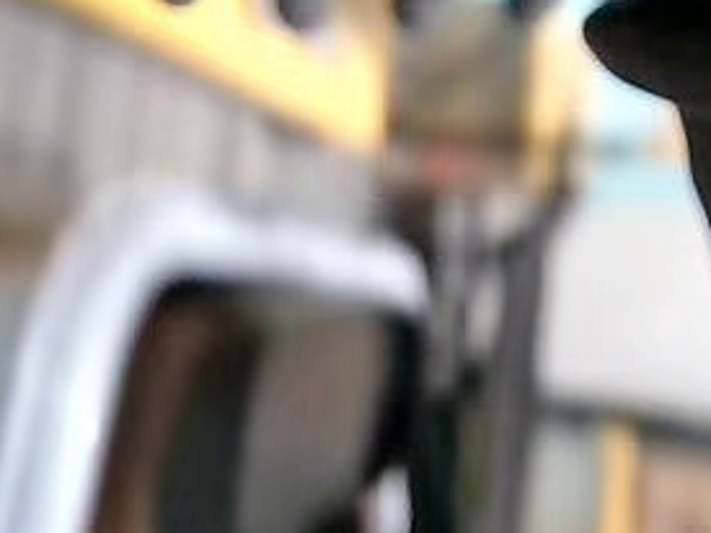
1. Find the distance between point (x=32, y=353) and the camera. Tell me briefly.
Its depth is about 10.0 inches.
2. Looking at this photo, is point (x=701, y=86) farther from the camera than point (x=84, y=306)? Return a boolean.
false
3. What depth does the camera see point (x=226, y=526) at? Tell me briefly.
That's 10.2 inches.
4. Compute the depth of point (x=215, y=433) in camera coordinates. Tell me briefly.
About 10.3 inches from the camera.
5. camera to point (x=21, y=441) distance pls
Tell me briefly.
About 9.9 inches from the camera.
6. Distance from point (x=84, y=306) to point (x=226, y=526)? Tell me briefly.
Around 3.3 inches, point to point.
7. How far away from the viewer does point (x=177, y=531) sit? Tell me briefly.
It's 10.4 inches away.
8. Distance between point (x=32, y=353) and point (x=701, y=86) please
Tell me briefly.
Best guess: 9.1 inches.
